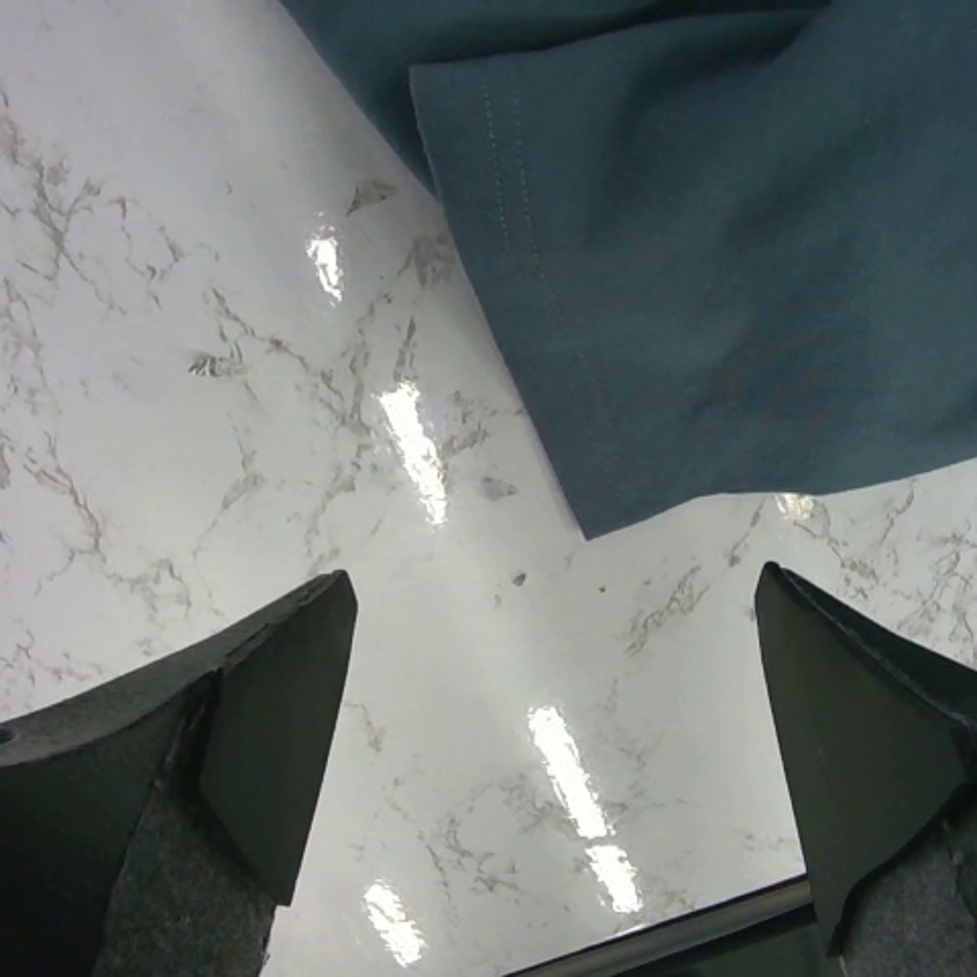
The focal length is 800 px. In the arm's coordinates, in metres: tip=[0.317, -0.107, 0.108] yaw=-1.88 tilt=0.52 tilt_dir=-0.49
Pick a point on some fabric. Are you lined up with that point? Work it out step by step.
Fabric: pixel (784, 245)
Where the gripper would land: (521, 435)
Offset right in the image ≈ 0.070 m
Offset up in the image ≈ 0.055 m
Image right, in the arm's axes = (cos(yaw), sin(yaw)) = (cos(-1.88), sin(-1.88)) = (-0.304, -0.953)
Image up, in the arm's axes = (-sin(yaw), cos(yaw)) = (0.953, -0.304)
Move = offset right · image right + offset up · image up = 0.070 · (-0.304, -0.953) + 0.055 · (0.953, -0.304) = (0.031, -0.083) m
Goal = tip + move = (0.317, -0.107) + (0.031, -0.083) = (0.348, -0.190) m
Length of the move = √(0.031² + (-0.083)²) = 0.089 m
Lined up (within 0.02 m)? 0.089 ≥ 0.02, so no
